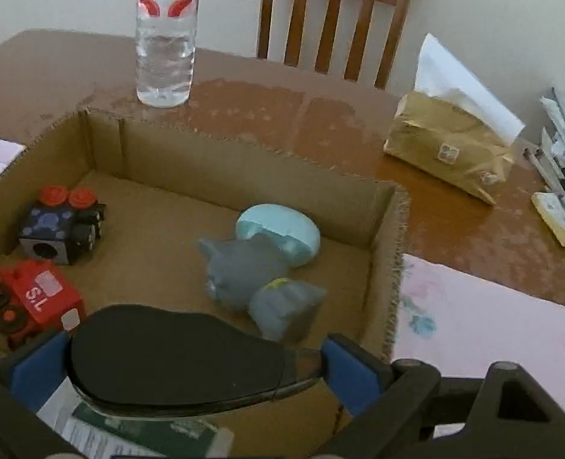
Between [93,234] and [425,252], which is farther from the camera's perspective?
[425,252]

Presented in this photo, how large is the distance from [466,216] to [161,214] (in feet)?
0.930

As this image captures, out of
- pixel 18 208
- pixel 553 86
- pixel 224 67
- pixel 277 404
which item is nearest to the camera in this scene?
pixel 277 404

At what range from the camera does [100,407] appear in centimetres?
11.1

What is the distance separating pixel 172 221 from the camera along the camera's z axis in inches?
12.75

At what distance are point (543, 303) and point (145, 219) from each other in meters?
0.343

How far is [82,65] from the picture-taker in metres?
0.511

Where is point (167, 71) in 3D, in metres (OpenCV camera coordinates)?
(-0.114, -0.163, 0.428)

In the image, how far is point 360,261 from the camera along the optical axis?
0.327 meters

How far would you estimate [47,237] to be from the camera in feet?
0.827

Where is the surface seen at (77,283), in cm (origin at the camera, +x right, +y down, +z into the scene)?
(-13.2, 3.6, 26.7)

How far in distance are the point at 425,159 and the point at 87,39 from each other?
494 mm

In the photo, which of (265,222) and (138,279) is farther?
(265,222)

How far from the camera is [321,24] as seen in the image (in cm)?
108.2

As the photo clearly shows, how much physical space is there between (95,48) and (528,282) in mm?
598

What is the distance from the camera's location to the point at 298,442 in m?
0.219

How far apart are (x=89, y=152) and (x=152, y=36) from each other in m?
0.150

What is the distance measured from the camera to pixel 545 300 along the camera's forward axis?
0.346 meters

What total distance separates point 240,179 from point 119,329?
8.26 inches

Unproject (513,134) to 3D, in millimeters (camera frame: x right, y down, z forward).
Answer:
(212, -84, 359)

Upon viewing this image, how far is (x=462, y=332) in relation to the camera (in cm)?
30.9

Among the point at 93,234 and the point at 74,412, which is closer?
the point at 74,412

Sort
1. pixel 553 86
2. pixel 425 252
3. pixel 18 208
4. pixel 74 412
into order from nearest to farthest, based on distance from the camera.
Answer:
pixel 74 412, pixel 18 208, pixel 425 252, pixel 553 86
